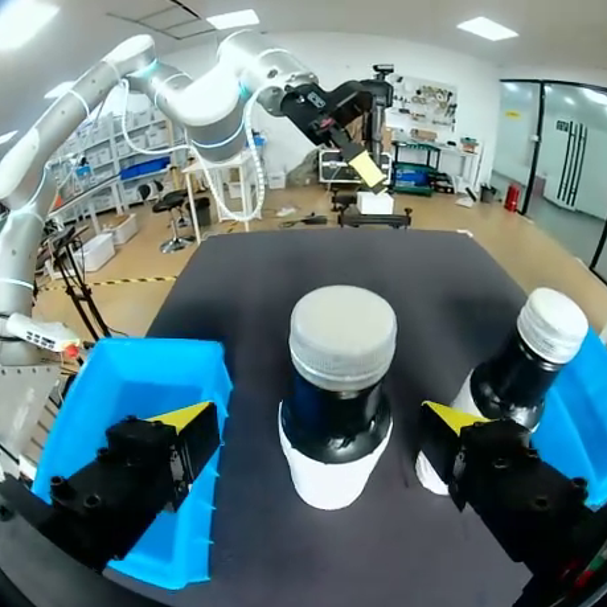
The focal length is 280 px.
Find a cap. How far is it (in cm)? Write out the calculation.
Location: (341, 340)
Opposite edges: (290, 338), (394, 338)
Size in the image = 394 - 290 = 104 px
Actual size ≈ 3.6 cm
Distance = focal length × actual size / size in the image = 280 × 3.6 / 104 = 9.7 cm
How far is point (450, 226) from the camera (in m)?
2.687
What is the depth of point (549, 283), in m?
1.963
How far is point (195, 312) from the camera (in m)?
0.401
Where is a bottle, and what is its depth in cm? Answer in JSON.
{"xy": [336, 422], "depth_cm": 10.9}
